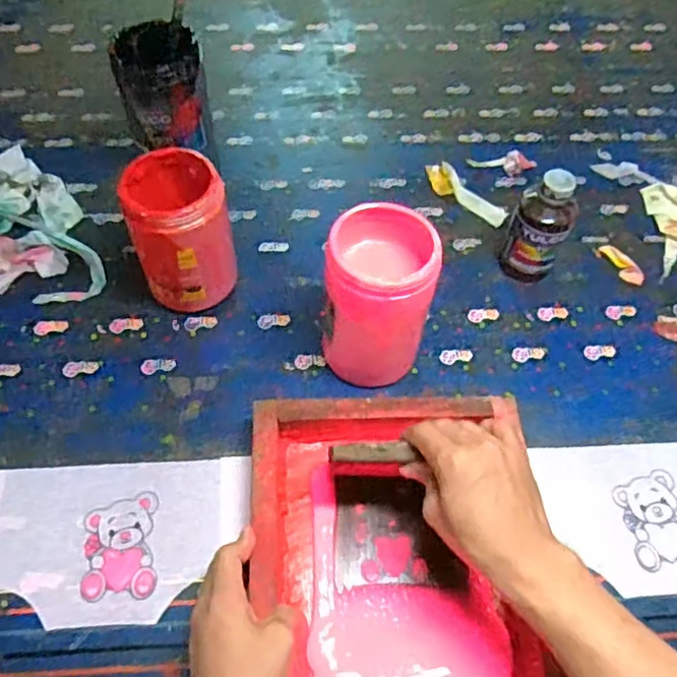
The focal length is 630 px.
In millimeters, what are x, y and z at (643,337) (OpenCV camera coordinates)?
(325, -1, 670)

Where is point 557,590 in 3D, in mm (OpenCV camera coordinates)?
(140, 161, 402)

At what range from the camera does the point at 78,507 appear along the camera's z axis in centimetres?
55.6

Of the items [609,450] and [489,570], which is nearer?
[489,570]

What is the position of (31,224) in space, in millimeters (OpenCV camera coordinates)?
(-349, -130, 716)

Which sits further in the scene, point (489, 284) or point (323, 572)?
point (489, 284)

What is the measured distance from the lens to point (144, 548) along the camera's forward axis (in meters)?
0.54

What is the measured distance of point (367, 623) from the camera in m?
0.51

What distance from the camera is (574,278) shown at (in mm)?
715

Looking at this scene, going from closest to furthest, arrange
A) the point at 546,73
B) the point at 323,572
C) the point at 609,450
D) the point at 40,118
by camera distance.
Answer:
the point at 323,572 → the point at 609,450 → the point at 40,118 → the point at 546,73

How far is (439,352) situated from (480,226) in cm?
18.5

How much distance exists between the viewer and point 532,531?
42.2 centimetres

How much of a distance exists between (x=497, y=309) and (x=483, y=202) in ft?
0.51

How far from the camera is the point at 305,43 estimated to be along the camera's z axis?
36.33 inches

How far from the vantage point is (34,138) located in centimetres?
78.9

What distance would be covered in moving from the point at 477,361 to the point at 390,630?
273 millimetres

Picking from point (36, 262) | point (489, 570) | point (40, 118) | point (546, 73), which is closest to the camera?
point (489, 570)

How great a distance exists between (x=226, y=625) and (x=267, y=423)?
17.4cm

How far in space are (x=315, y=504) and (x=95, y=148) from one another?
1.737 ft

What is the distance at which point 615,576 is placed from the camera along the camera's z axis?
1.779 ft

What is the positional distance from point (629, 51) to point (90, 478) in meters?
0.93

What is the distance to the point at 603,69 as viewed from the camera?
905mm

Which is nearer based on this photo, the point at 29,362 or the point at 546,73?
the point at 29,362
